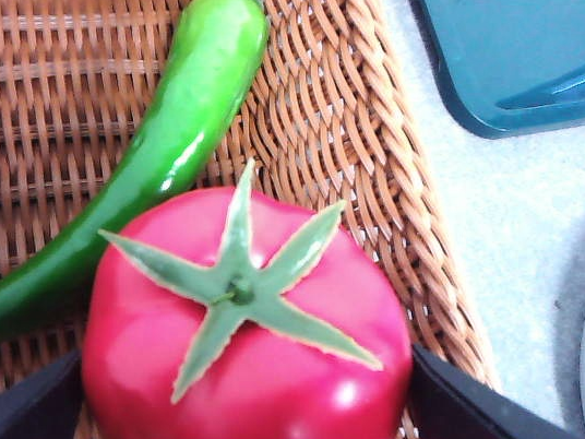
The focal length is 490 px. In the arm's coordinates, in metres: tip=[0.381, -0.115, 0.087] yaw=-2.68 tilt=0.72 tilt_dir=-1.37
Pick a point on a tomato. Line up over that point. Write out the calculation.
Tomato: at (245, 352)
Where the gripper would land: (251, 361)
Error right in the picture: about -0.007 m
Error up in the picture: about -0.001 m
Picture right, in the arm's axes = (cos(yaw), sin(yaw)) = (cos(-2.68), sin(-2.68)) = (-0.895, -0.445)
Picture up, in the arm's axes = (-sin(yaw), cos(yaw)) = (0.445, -0.895)
Move = error right * picture right + error up * picture up = -0.007 * (-0.895, -0.445) + (-0.001) * (0.445, -0.895) = (0.006, 0.004) m
Target = tip + move = (0.381, -0.115) + (0.006, 0.004) = (0.387, -0.111) m
Length of the move = sqrt(0.006^2 + 0.004^2) = 0.007 m
Lined up to begin with (within 0.02 m)? 0.007 < 0.02, so yes
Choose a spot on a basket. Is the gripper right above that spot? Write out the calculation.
Basket: at (359, 122)
Where the gripper would land: (251, 361)
Error right in the picture: about 0.035 m
Error up in the picture: about 0.072 m
Picture right, in the arm's axes = (cos(yaw), sin(yaw)) = (cos(-2.68), sin(-2.68)) = (-0.895, -0.445)
Picture up, in the arm's axes = (-sin(yaw), cos(yaw)) = (0.445, -0.895)
Move = error right * picture right + error up * picture up = 0.035 * (-0.895, -0.445) + 0.072 * (0.445, -0.895) = (0.001, -0.080) m
Target = tip + move = (0.381, -0.115) + (0.001, -0.080) = (0.382, -0.195) m
Length of the move = sqrt(0.001^2 + (-0.080)^2) = 0.080 m
Lined up (within 0.02 m)? 0.080 >= 0.02, so no
